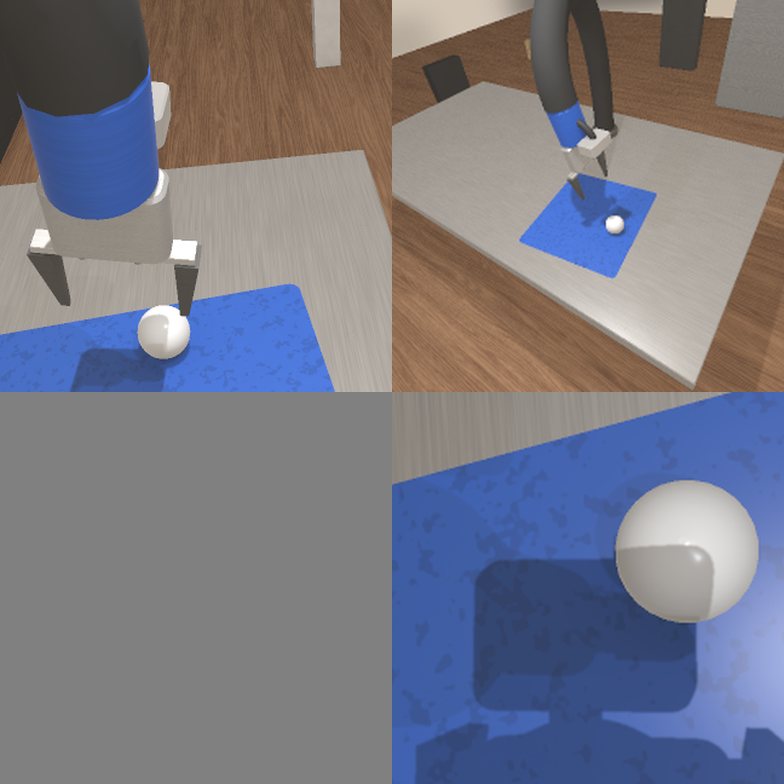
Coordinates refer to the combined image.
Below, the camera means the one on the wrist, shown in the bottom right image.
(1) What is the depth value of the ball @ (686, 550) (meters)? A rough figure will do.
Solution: 0.18
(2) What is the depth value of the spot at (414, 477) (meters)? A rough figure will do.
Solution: 0.25
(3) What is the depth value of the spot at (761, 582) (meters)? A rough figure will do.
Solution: 0.22
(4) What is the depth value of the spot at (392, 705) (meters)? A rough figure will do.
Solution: 0.24
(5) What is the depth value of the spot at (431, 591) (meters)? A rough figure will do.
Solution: 0.24
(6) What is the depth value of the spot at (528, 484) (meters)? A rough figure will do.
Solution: 0.24
